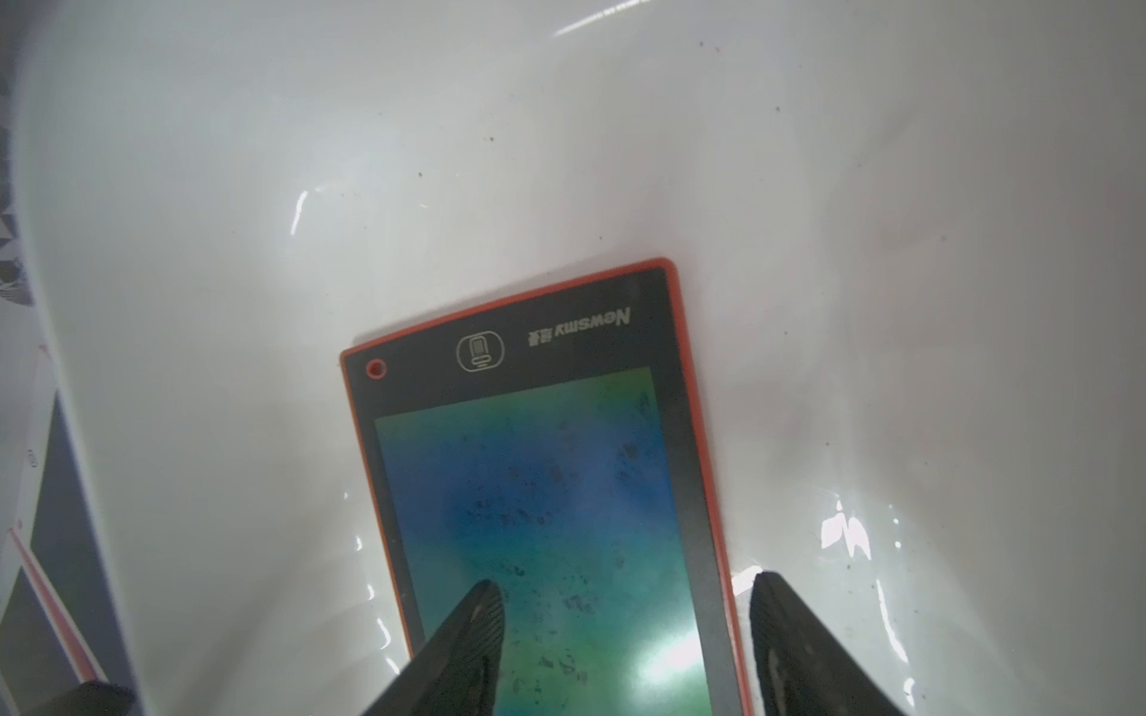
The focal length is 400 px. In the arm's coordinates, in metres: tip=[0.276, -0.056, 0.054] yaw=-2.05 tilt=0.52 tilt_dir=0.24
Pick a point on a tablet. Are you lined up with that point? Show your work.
Tablet: at (527, 406)
Spot straight below the gripper: (626, 531)
Gap right in the image ~ -0.032 m
Gap up in the image ~ 0.036 m
Image right, in the arm's axes = (cos(yaw), sin(yaw)) = (cos(-2.05), sin(-2.05)) = (-0.461, -0.887)
Image up, in the arm's axes = (-sin(yaw), cos(yaw)) = (0.887, -0.461)
Move = gap right * image right + gap up * image up = -0.032 * (-0.461, -0.887) + 0.036 * (0.887, -0.461) = (0.047, 0.012) m
Target = tip + move = (0.276, -0.056) + (0.047, 0.012) = (0.323, -0.044) m
Length of the move = sqrt(0.047**2 + 0.012**2) = 0.049 m
Lined up (within 0.02 m)? 0.049 >= 0.02, so no
